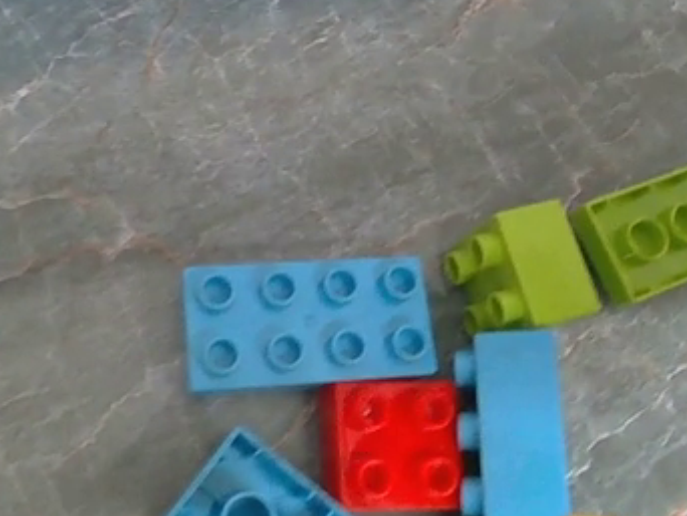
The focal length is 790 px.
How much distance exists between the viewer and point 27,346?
200 millimetres

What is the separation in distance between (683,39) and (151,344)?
209 mm

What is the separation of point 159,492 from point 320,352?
55 mm

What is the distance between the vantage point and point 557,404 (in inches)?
7.72

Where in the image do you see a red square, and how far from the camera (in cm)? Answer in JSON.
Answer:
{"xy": [398, 444], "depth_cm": 20.0}

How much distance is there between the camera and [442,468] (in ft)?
0.654

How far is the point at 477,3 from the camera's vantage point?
26.8 cm

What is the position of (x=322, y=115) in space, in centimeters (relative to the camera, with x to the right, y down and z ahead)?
(-0.7, -4.3, 24.1)

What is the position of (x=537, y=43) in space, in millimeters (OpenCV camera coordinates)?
(63, -71, 270)

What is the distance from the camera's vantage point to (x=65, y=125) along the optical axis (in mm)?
219

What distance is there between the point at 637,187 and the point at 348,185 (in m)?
0.086

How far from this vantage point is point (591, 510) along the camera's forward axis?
0.228 meters

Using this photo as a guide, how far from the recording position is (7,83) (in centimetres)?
21.8

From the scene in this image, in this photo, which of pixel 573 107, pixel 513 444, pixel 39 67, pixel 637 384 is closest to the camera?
pixel 513 444

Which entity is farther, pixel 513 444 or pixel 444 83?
pixel 444 83

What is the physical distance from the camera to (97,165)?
0.219 metres

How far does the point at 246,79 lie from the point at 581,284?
0.112 m

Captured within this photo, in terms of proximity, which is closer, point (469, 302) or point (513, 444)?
point (513, 444)
